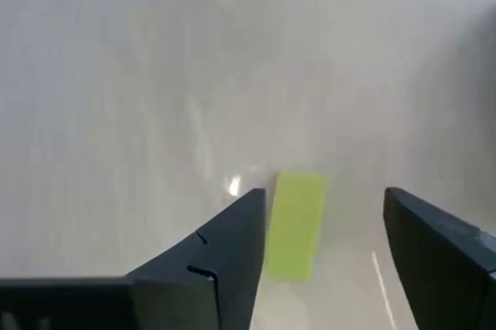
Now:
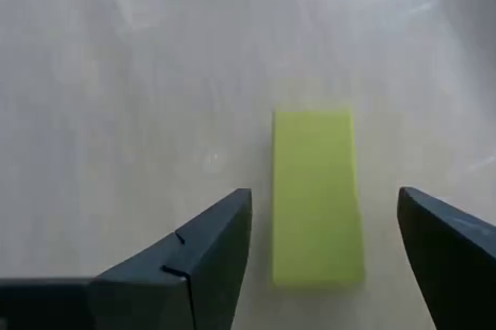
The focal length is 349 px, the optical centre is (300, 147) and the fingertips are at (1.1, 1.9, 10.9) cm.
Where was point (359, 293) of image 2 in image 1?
[306, 284]
